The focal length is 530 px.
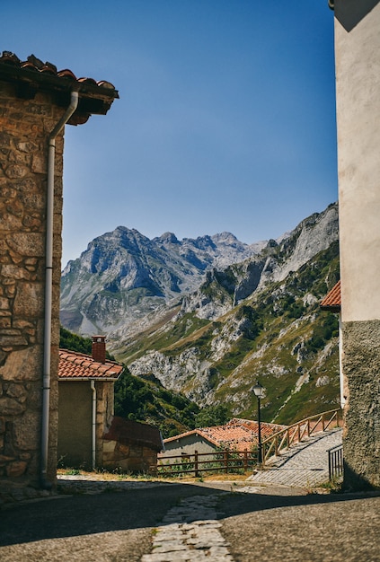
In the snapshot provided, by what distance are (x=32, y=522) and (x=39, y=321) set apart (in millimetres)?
2891

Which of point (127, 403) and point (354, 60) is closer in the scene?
point (354, 60)

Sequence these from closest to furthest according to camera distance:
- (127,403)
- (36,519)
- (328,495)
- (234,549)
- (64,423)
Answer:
(234,549)
(36,519)
(328,495)
(64,423)
(127,403)

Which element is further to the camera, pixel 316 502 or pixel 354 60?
pixel 354 60

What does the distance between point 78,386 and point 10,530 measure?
11657mm

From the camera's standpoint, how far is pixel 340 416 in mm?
26844

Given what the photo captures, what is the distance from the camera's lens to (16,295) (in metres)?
7.45

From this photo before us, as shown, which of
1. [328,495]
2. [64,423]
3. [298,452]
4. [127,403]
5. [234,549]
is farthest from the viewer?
[127,403]

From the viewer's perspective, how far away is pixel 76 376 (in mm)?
16250

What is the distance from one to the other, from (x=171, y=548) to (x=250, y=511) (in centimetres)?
161

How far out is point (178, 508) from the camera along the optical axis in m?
6.35

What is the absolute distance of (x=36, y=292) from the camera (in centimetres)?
759

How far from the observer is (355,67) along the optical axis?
313 inches

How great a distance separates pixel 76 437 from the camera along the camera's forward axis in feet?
54.2

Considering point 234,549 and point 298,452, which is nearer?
point 234,549

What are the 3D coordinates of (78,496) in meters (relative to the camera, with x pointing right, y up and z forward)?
(-1.57, -3.04, 7.42)

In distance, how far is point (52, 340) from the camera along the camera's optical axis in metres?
7.65

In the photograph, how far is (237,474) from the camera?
2109 cm

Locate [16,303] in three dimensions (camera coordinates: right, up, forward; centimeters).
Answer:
(-245, -32, 743)

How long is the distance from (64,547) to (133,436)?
12985mm

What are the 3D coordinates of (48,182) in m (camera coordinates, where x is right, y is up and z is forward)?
(-2.09, 1.46, 7.80)

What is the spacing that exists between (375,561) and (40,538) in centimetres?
301

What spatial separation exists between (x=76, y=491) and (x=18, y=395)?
176cm
